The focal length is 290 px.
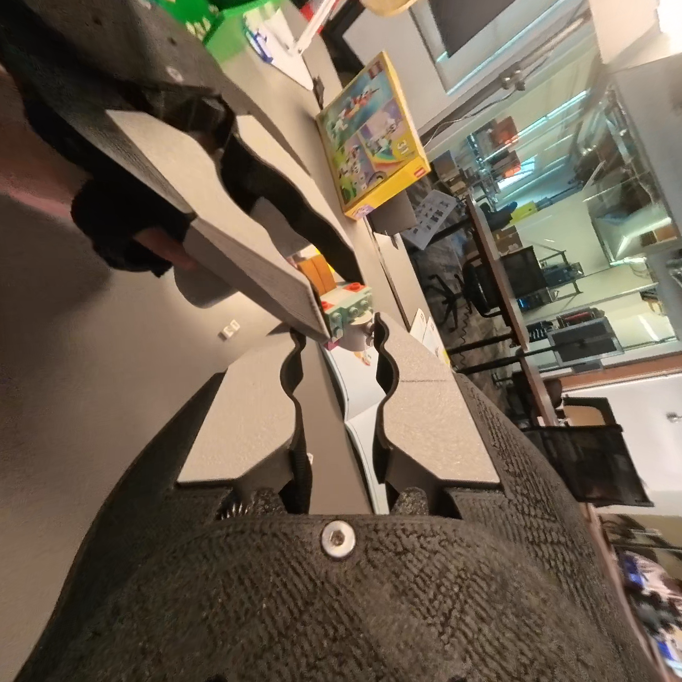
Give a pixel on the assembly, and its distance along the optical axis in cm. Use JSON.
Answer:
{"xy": [348, 308], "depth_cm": 13.1}

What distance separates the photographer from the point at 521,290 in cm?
286.4

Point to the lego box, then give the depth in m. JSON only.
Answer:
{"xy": [372, 140], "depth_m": 0.439}

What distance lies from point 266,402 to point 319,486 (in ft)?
0.701

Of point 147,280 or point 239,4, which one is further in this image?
point 239,4

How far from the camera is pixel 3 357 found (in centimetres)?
13.8

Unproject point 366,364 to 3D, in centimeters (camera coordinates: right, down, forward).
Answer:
(3.3, 3.1, 37.7)

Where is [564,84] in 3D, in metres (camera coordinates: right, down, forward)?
(3.511, -4.030, 4.493)

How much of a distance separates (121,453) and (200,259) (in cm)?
13.2

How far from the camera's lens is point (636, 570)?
10.306 ft

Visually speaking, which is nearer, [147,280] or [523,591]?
[523,591]

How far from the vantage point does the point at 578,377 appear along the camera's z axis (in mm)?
4190

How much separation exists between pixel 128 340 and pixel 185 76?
0.472 feet

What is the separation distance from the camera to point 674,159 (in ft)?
11.051

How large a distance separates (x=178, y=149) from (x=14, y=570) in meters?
0.185

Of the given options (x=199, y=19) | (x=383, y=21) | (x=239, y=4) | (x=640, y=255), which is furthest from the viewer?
(x=640, y=255)

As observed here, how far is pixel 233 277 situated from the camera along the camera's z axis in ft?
0.342

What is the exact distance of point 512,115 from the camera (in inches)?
186.50

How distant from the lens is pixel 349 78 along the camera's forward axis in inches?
96.74
